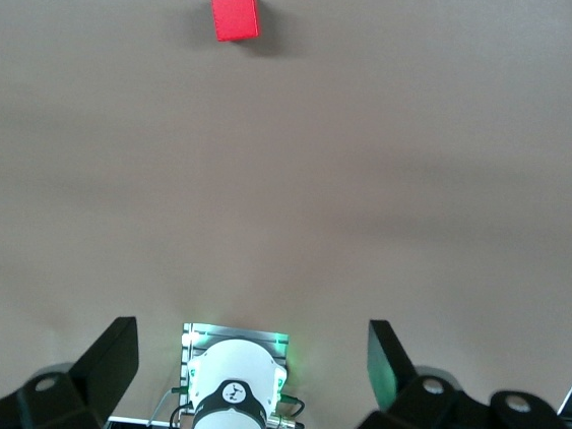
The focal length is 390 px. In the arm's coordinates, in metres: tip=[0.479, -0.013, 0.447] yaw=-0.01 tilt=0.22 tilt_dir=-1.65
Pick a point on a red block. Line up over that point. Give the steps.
Red block: at (234, 9)
Spot straight below the gripper: (276, 127)
Gap right in the image ≈ -0.049 m
Gap up in the image ≈ 0.158 m
Image right, in the arm's axes = (cos(yaw), sin(yaw)) = (cos(-0.01), sin(-0.01)) = (1.000, -0.010)
Image up, in the arm's axes = (-sin(yaw), cos(yaw)) = (0.010, 1.000)
Move = gap right · image right + gap up · image up = -0.049 · (1.000, -0.010) + 0.158 · (0.010, 1.000) = (-0.047, 0.158) m
New position = tip + move = (0.479, -0.013) + (-0.047, 0.158) = (0.432, 0.145) m
Length of the move = √((-0.047)² + 0.158²) = 0.165 m
Lined up already (within 0.02 m)? 0.165 ≥ 0.02, so no
